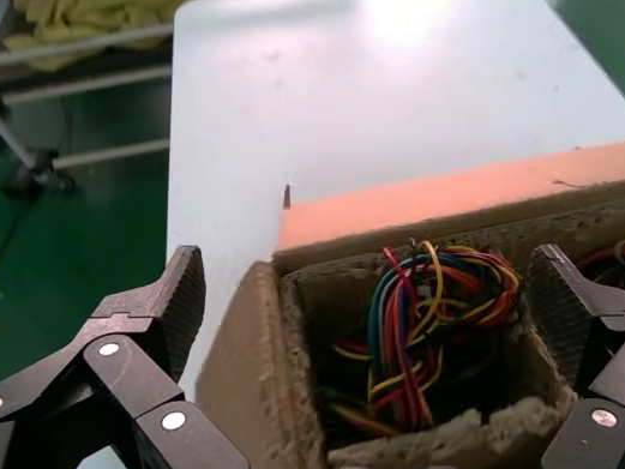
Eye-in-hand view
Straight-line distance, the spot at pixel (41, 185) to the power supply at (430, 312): 180 centimetres.
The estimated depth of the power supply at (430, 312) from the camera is 22 centimetres.
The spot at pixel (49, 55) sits 135 centimetres from the camera.
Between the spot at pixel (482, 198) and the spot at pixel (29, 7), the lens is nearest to the spot at pixel (482, 198).
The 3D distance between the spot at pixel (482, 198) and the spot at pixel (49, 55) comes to 141 centimetres.
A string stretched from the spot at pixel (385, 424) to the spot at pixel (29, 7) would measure 154 centimetres.
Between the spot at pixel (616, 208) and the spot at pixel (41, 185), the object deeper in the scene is the spot at pixel (41, 185).
